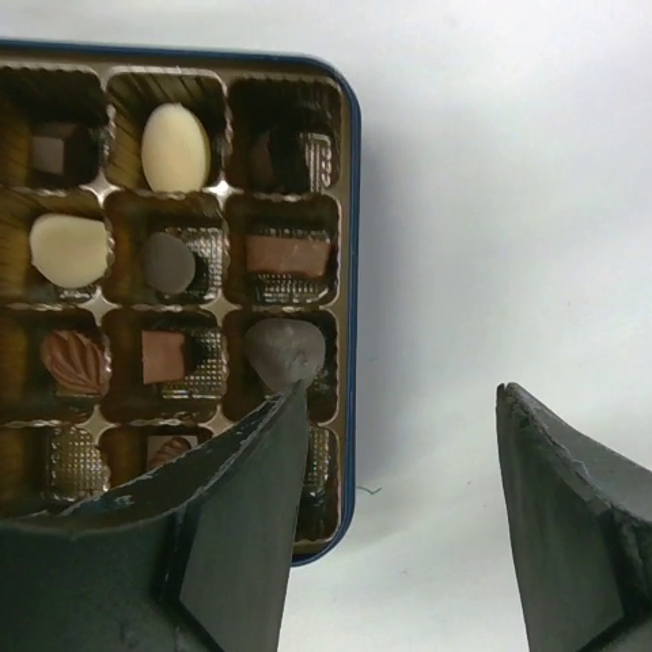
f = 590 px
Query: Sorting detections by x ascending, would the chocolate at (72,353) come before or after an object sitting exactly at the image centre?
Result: Before
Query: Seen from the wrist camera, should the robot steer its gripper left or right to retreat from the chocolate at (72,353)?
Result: Right
